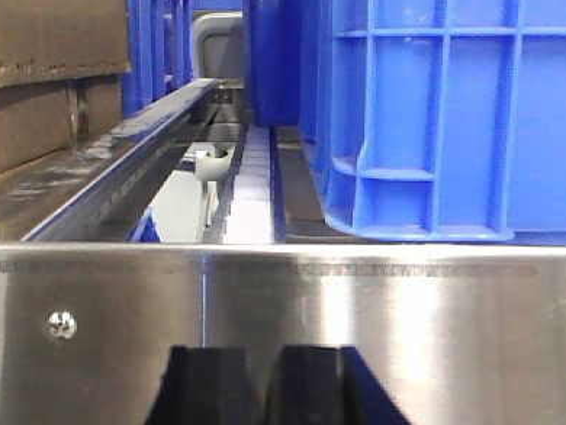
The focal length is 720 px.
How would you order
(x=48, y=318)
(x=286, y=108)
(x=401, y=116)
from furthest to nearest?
(x=286, y=108) > (x=401, y=116) > (x=48, y=318)

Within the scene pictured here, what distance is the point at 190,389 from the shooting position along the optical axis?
97mm

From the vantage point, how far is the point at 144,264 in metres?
0.226

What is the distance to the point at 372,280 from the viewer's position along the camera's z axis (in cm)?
23.0

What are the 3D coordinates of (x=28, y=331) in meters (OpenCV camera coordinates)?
(-0.081, 0.038, 0.228)

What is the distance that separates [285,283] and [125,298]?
5.1 centimetres

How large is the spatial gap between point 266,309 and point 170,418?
14.0 cm

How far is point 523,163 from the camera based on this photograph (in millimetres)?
289

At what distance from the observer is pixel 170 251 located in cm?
22.6

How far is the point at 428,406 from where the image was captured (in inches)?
9.18

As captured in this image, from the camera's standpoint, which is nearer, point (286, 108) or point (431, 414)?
point (431, 414)

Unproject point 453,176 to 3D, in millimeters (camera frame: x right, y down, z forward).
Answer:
(69, -15, 294)

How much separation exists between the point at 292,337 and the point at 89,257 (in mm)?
70

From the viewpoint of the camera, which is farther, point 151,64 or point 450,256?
point 151,64

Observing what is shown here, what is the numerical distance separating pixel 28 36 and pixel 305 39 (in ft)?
0.696

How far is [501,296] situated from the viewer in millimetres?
230

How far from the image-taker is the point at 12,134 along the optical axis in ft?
1.306

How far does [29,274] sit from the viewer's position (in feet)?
0.739

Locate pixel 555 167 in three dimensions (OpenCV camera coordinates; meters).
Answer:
(0.108, -0.018, 0.290)

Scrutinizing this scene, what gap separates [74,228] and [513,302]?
0.626ft

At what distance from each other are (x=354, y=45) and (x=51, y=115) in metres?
0.242

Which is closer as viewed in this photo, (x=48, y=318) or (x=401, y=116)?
(x=48, y=318)

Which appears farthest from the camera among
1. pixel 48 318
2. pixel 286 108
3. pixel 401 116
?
pixel 286 108
